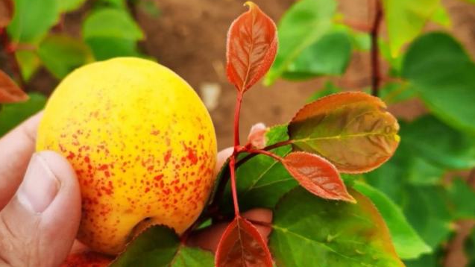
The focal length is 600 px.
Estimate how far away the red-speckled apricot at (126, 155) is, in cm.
13.8
